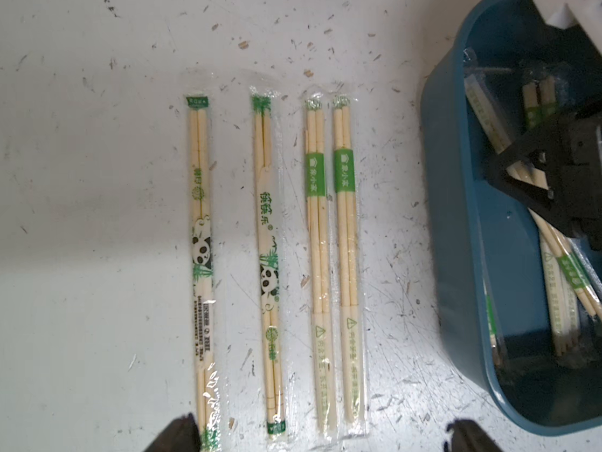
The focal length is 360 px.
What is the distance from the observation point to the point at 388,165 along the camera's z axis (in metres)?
0.26

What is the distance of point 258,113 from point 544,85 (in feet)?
0.74

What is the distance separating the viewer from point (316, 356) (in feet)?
0.77

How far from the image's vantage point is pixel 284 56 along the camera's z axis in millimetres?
246

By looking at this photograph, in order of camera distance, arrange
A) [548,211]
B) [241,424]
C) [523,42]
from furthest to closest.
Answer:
[523,42], [241,424], [548,211]

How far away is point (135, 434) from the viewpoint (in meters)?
0.22

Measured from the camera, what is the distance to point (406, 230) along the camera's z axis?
0.26 metres

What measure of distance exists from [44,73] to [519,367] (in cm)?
36.2

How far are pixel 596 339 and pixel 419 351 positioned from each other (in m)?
0.15

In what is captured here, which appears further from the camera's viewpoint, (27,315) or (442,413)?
(442,413)

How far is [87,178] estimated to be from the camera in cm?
22.0

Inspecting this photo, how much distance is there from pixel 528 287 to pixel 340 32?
0.23m

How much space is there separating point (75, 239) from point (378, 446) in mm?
227

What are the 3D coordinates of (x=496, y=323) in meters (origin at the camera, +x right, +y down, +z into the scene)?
(0.147, 0.069, 0.260)

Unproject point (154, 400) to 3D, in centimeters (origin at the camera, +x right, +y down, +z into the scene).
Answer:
(-8.6, 9.7, 21.9)

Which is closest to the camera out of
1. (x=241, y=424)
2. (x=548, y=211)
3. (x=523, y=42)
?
(x=548, y=211)

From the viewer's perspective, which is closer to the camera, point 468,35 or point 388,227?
point 468,35

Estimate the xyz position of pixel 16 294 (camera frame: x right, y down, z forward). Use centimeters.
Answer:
(-15.6, 3.6, 21.0)

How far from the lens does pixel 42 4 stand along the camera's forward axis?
0.22 m

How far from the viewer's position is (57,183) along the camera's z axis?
218 mm

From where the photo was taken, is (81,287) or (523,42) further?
(523,42)

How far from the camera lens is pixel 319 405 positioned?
23.2 centimetres

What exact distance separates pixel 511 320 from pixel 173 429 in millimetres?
259
